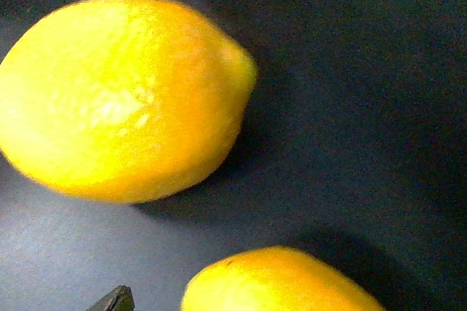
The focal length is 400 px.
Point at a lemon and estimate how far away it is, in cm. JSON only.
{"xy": [115, 103], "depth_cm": 10.7}
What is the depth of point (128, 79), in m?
0.107
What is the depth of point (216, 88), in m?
0.117
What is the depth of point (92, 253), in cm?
15.7
